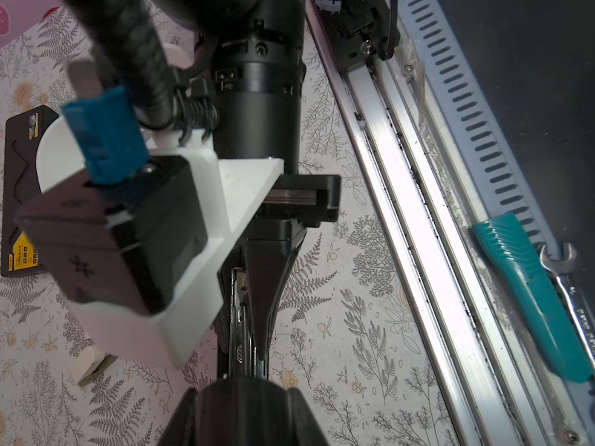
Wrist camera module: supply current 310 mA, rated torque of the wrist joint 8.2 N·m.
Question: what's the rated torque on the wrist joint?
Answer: 8.2 N·m

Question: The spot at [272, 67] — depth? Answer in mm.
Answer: 133

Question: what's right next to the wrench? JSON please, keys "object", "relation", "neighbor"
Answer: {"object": "wrench", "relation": "next to", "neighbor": "teal-handled tool"}

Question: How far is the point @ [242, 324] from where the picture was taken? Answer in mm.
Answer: 162

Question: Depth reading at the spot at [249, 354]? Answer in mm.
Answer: 162

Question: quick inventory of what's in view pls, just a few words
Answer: Robot arm and gripper, metal rails, teal-handled tool, wrench, patterned sheet

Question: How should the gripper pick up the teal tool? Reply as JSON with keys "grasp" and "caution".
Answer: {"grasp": "close the jaws across the narrow width of the handle", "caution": "avoid bumping the items beside it"}

